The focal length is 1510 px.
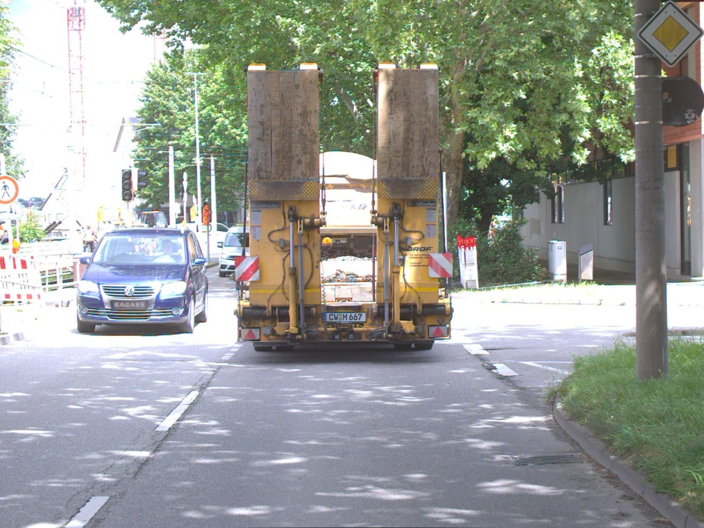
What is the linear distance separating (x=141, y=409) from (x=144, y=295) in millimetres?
9887

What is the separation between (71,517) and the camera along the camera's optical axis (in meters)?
8.26

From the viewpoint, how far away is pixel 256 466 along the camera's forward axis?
10.0 metres

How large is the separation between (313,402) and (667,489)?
6079 mm

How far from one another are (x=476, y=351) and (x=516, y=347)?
692mm

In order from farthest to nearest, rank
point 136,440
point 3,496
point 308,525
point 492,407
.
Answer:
point 492,407, point 136,440, point 3,496, point 308,525

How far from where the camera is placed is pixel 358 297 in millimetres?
17932

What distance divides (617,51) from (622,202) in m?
18.9

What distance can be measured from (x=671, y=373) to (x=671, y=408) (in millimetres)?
1901

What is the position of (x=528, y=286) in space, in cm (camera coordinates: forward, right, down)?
(3508, 410, 52)

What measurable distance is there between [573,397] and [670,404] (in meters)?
2.31

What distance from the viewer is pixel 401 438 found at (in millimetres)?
11389

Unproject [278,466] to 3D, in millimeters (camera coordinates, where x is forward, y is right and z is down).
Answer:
(10093, -494, 1346)

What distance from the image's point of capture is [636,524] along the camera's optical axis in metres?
8.02

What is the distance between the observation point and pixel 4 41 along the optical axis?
59.8 m

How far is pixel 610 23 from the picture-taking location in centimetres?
3457

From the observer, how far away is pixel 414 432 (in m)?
11.9

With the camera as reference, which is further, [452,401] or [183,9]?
[183,9]

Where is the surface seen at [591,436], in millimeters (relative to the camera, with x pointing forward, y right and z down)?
(10826, 1718, 1227)

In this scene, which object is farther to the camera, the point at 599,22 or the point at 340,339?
the point at 599,22

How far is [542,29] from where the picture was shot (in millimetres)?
35266

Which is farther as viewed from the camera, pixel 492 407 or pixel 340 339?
pixel 340 339

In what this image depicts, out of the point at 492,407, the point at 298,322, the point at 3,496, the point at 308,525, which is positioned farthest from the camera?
the point at 298,322
